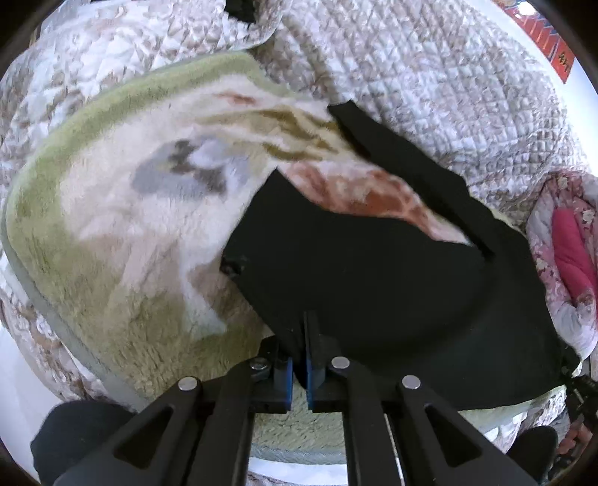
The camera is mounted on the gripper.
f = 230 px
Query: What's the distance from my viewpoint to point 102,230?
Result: 4.3 inches
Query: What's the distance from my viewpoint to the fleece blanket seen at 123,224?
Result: 4.5 inches
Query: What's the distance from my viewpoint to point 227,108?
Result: 8.4 inches
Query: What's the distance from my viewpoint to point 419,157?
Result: 12.4 inches
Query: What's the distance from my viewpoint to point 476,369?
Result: 5.7 inches
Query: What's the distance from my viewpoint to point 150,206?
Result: 4.9 inches
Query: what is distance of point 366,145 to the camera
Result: 11.2 inches
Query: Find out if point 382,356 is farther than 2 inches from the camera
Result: Yep
